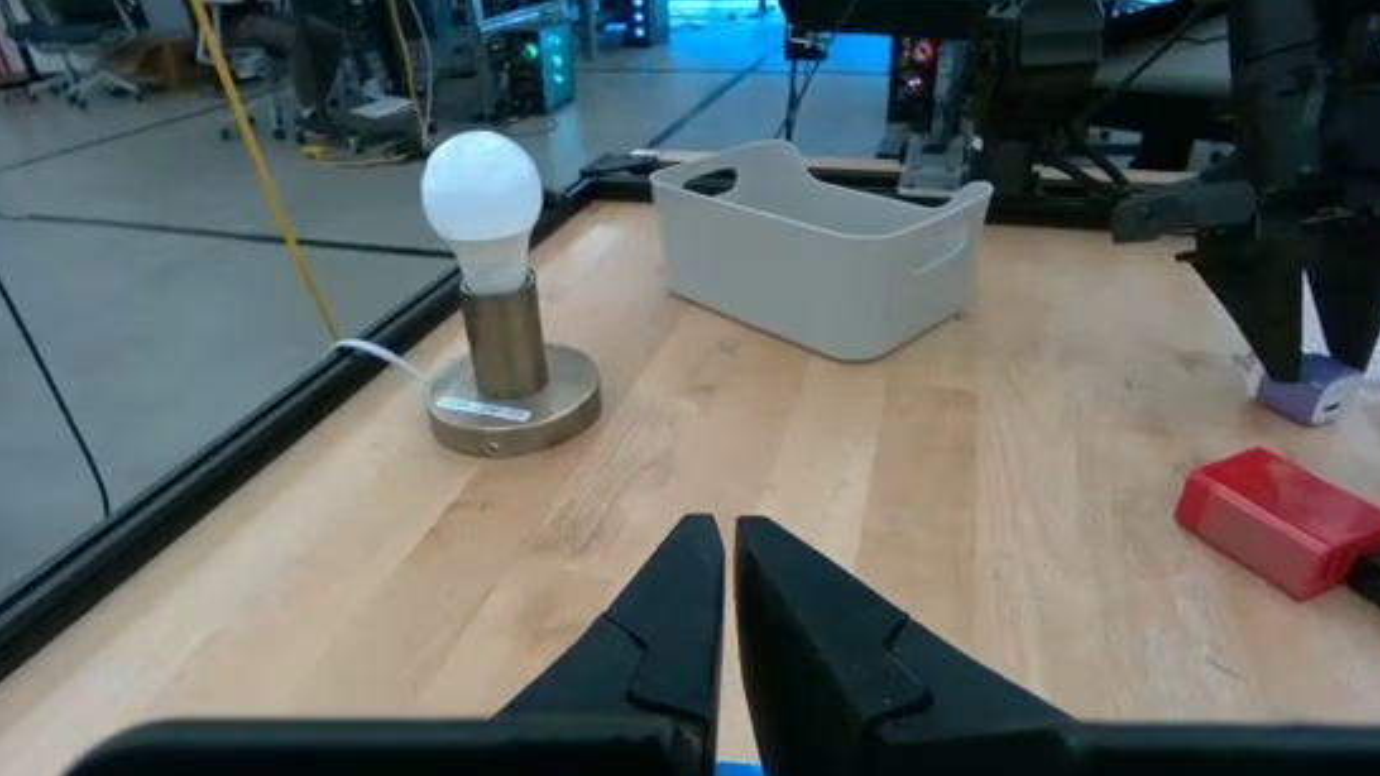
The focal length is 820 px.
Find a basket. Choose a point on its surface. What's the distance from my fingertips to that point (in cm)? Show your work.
Where the fingertips would meet: at (722, 543), depth ≈ 11.0 cm
Basket: at (832, 264), depth ≈ 47.0 cm
Ahead = object depth - fingertip depth = 47.0 - 11.0 = 36.0 cm
Right of the fingertips ≈ 9.7 cm
Down from the fingertips ≈ -9.7 cm
Straight-line distance = √(ahead² + right² + down²) = √(36.0² + 9.7² + (-9.7)²) = 38.5 cm
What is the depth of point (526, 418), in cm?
43.1
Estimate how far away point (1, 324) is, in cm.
258.8
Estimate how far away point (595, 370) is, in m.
0.473
